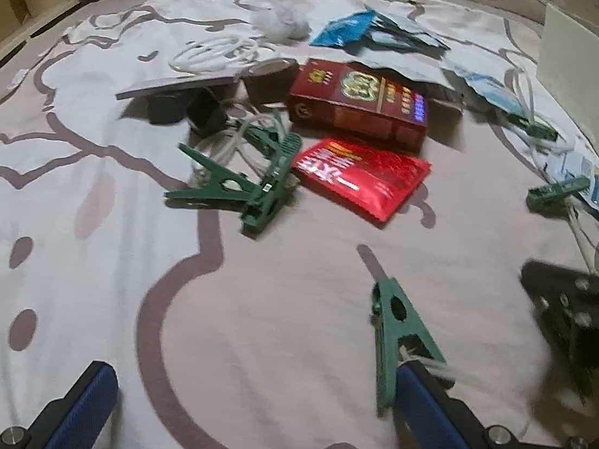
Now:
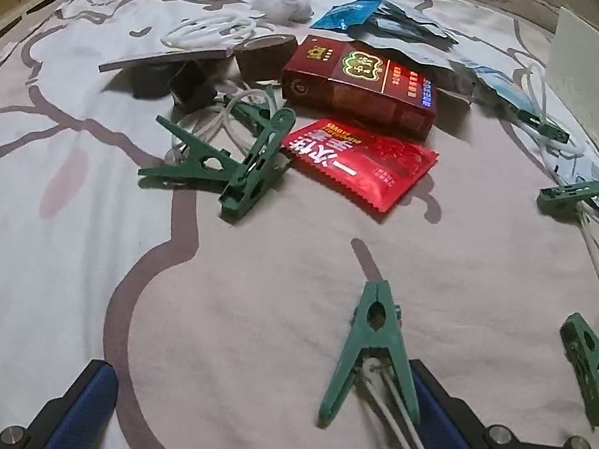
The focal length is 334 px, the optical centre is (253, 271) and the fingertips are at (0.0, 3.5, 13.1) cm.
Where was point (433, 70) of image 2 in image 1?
[424, 85]
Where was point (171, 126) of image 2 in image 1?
[191, 152]
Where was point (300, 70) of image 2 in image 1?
[303, 94]
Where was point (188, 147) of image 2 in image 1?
[208, 171]
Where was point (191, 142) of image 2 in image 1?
[211, 167]
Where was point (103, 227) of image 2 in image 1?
[135, 244]
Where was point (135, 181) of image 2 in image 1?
[161, 203]
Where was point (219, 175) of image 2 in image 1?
[238, 195]
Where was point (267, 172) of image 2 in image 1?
[280, 191]
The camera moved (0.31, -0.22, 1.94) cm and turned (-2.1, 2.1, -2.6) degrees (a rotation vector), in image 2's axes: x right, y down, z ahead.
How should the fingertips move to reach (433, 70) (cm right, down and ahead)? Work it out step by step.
In image 1: (424, 85)
Lens distortion: too large to triangulate
Depth ≈ 15.2 cm
Right of the camera ≈ 10.8 cm
Down from the camera ≈ -12.1 cm
From the fingertips = (right, down, depth) − fingertips = (10.8, -12.1, 15.2) − (0.0, 3.5, 13.1) = (10.8, -15.6, 2.1) cm
Between the fingers? no
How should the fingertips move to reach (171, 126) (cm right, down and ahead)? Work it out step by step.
In image 1: (191, 152)
Lens distortion: too large to triangulate
Depth ≈ 14.3 cm
Right of the camera ≈ -3.9 cm
Down from the camera ≈ -6.8 cm
From the fingertips = (right, down, depth) − fingertips = (-3.9, -6.8, 14.3) − (0.0, 3.5, 13.1) = (-3.9, -10.3, 1.2) cm
Between the fingers? no
